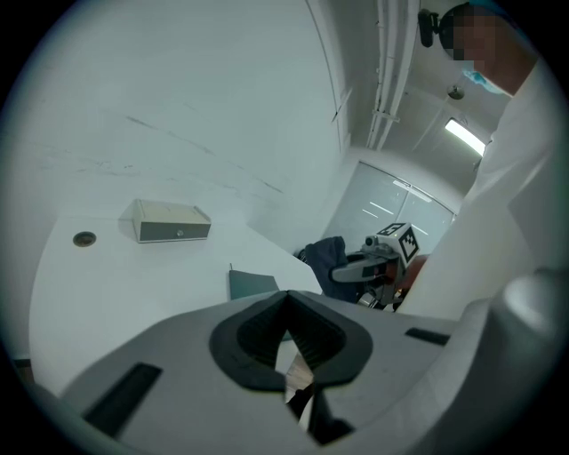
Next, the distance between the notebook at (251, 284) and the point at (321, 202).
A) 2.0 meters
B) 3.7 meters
A
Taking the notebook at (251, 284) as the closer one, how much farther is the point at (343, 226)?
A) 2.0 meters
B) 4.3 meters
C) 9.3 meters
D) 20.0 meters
A
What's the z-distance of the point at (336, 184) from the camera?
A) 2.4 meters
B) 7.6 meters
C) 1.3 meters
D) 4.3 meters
A
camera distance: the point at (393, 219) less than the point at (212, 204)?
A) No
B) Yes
A
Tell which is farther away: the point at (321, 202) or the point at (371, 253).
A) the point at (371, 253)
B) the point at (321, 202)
B
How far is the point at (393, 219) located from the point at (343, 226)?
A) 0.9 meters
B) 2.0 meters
A
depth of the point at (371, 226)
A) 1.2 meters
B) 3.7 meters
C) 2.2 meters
C
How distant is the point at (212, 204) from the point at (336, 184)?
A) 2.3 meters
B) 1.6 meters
A
